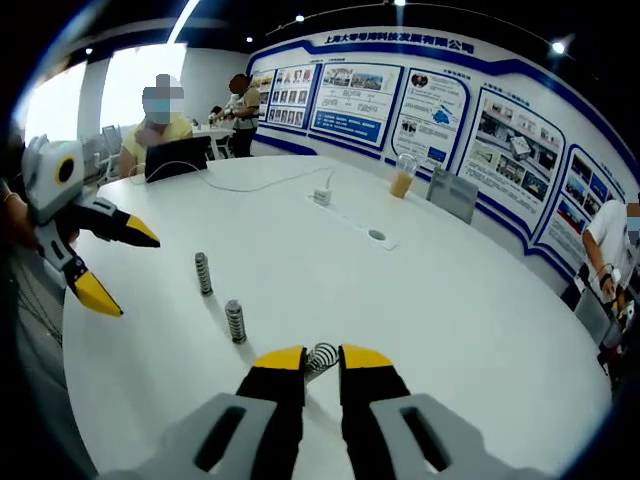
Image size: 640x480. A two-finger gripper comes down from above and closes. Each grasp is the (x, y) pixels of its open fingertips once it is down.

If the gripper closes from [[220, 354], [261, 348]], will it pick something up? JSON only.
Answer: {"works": false, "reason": "misses"}

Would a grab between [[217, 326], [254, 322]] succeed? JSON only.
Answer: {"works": true}

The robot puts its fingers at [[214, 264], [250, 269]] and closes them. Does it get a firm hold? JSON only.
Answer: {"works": false, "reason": "misses"}

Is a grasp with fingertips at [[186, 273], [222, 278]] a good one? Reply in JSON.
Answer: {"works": true}

